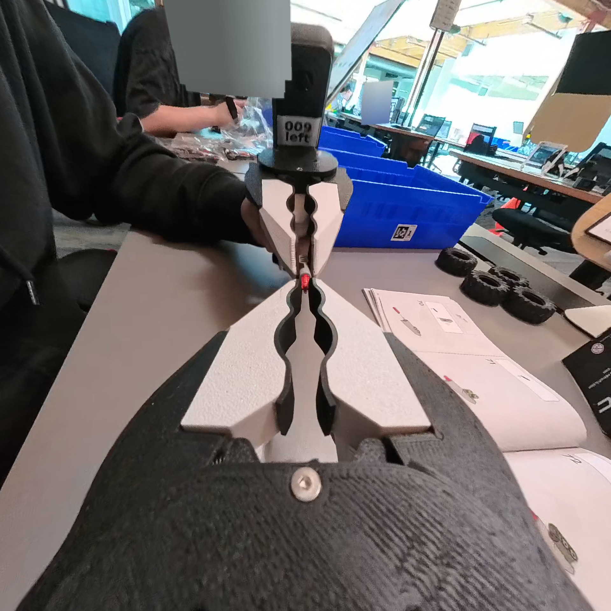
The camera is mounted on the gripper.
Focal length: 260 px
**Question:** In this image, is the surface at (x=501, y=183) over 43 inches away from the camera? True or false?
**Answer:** true

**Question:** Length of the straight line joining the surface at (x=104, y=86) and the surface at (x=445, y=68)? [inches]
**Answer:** 248.9

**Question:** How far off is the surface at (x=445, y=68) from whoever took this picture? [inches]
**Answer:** 190.9

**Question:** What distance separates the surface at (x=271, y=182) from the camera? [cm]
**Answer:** 21.0

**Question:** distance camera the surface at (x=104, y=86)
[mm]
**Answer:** 976

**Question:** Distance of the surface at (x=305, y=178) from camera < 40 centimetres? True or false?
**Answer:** true

